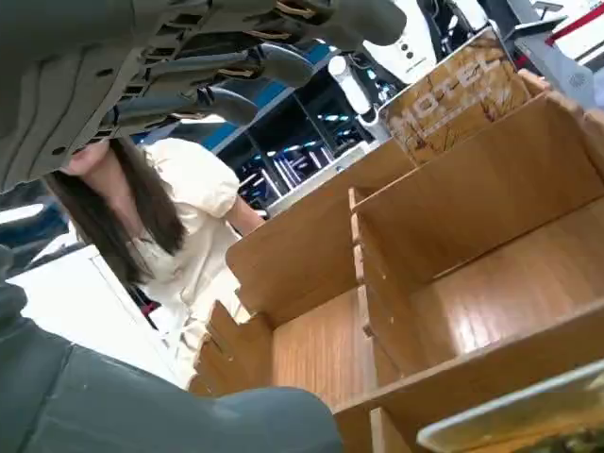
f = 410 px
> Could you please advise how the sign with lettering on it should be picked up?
Grip it gently by its upper edge and lift it straight up, clear of the wooden panels.
> Tell me which of the brown card printed HOTEL located at (459, 92) and the spot at pixel (168, 371) sits nearer to the lens.
brown card printed HOTEL located at (459, 92)
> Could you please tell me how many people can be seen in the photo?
One person
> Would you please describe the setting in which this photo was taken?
It appears to be an indoor space with bright strip lights and equipment in the background.
